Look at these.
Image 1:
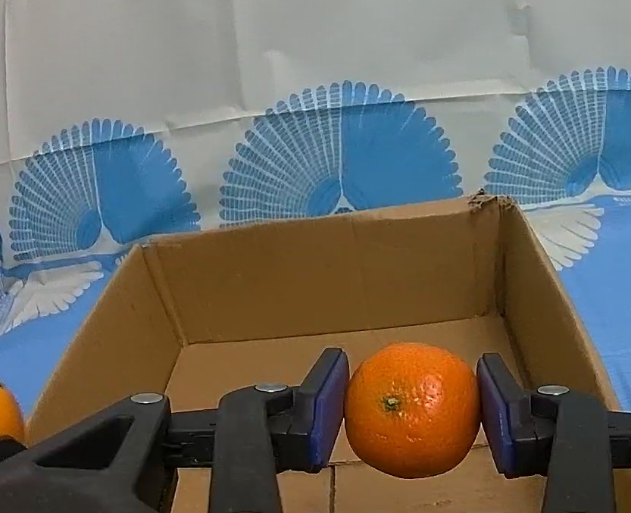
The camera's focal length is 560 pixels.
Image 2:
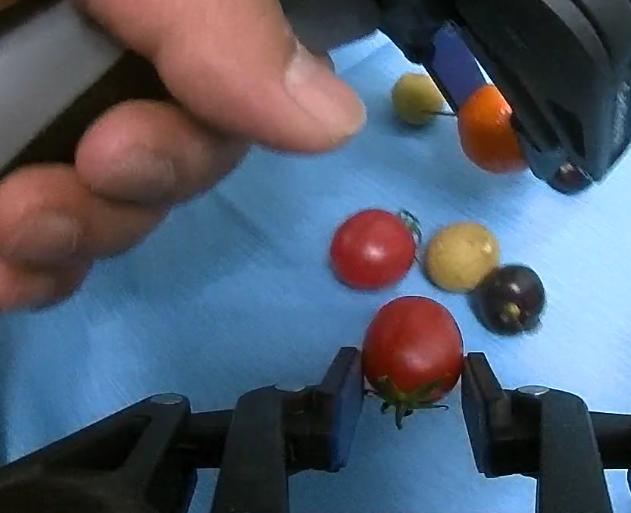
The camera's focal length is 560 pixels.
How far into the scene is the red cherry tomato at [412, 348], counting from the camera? ~0.135 m
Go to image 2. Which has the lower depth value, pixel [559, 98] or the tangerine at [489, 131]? pixel [559, 98]
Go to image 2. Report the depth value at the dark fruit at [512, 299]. ~0.191 m
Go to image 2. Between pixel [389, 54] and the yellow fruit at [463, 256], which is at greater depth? pixel [389, 54]
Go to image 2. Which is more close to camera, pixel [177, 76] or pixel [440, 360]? pixel [177, 76]
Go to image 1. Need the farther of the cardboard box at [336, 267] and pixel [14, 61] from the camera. pixel [14, 61]
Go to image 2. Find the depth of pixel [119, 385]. ~0.198 m
